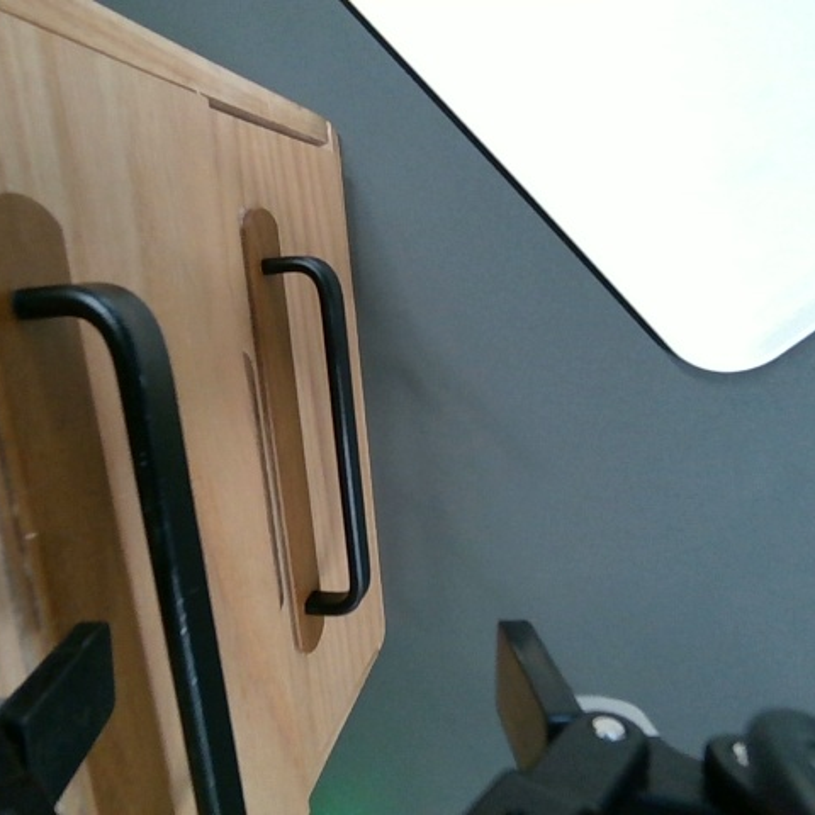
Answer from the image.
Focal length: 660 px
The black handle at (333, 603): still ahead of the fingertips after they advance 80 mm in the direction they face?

yes

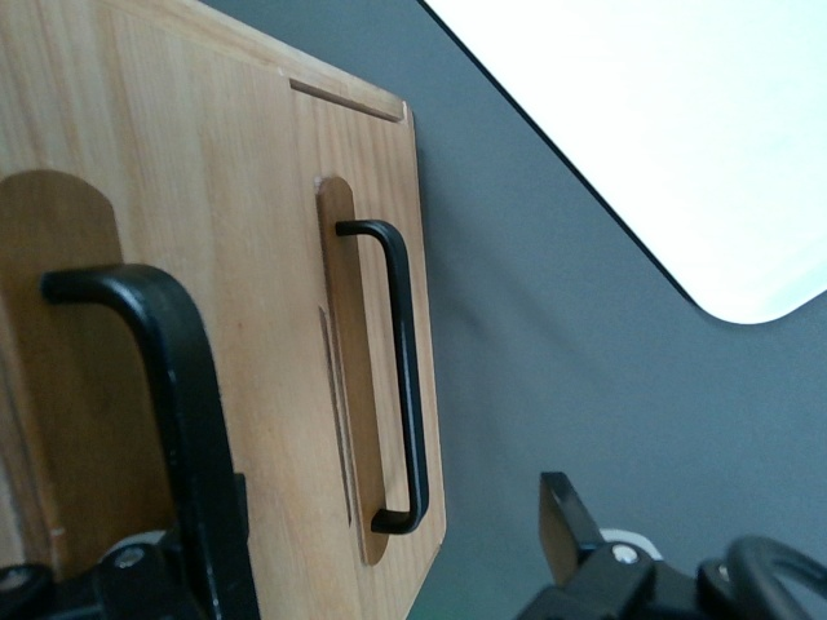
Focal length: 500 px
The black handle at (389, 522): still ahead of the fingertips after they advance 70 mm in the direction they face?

yes

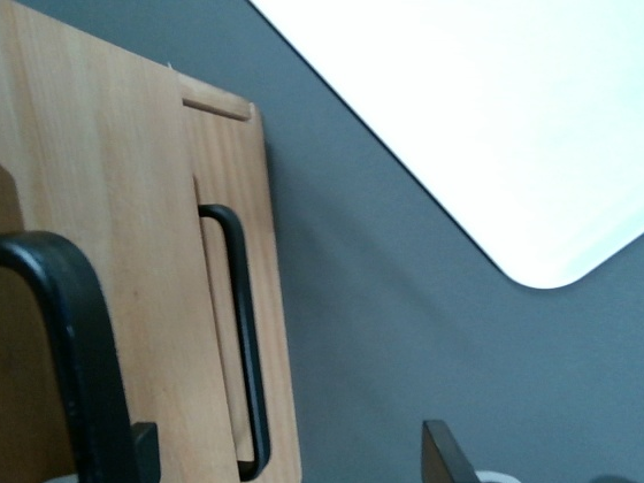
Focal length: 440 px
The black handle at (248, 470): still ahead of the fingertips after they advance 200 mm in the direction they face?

no

